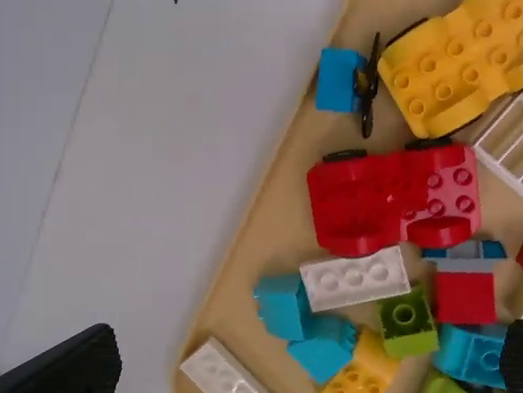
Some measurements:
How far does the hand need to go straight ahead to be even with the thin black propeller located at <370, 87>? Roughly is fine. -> around 16 centimeters
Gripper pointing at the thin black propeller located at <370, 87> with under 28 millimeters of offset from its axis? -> no
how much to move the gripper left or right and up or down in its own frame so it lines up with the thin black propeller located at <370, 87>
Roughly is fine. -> right: 3 centimeters / up: 3 centimeters
